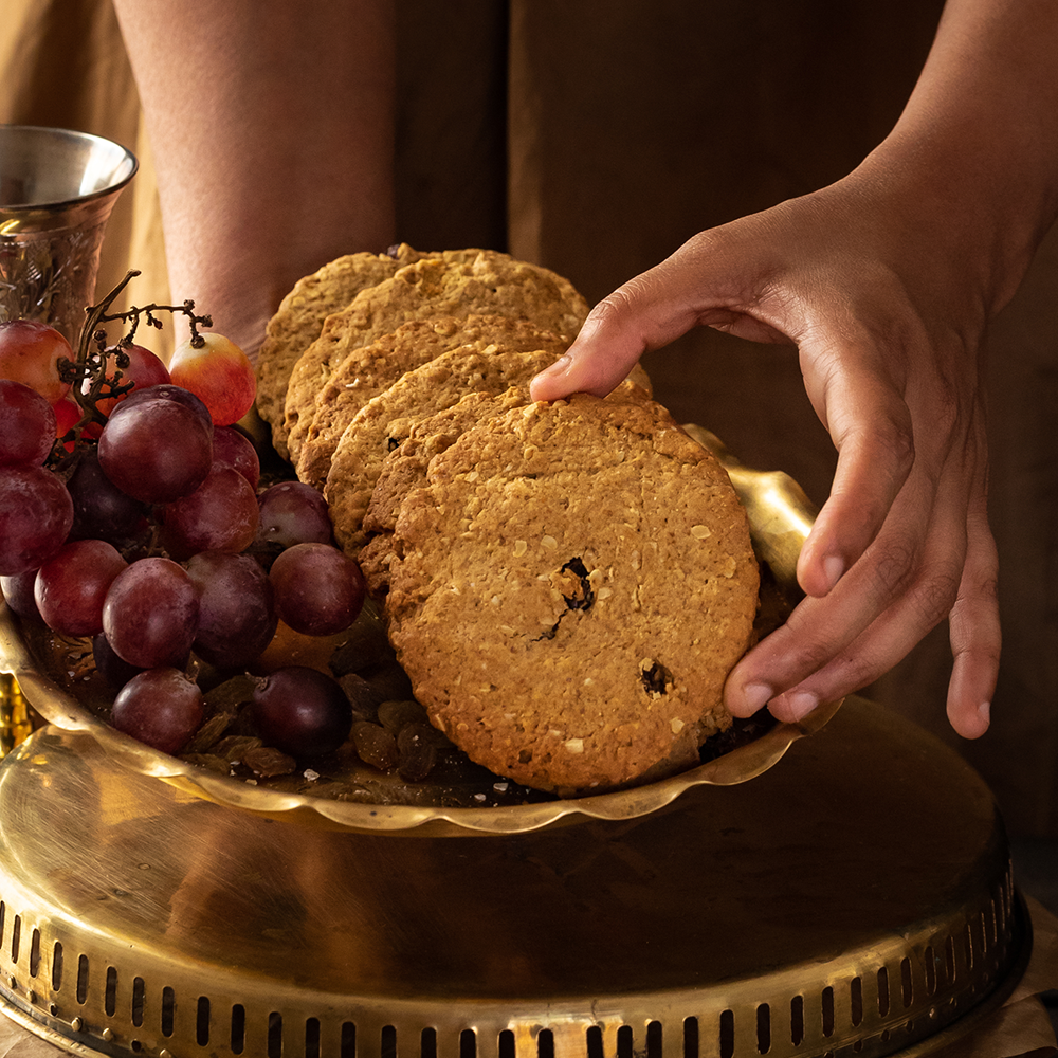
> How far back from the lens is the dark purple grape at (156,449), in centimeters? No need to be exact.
42
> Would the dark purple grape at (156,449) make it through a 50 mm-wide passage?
Yes
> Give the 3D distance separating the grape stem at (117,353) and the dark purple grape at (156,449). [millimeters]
35
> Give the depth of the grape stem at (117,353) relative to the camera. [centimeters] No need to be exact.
44
